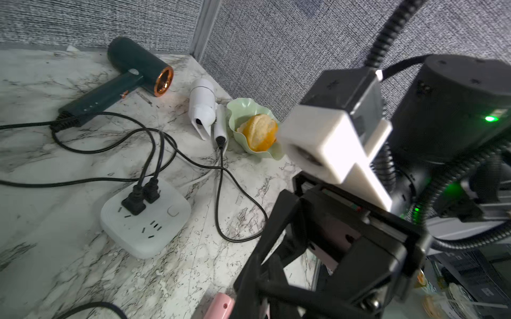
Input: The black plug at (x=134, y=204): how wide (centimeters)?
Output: 3
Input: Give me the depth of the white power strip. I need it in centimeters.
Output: 24
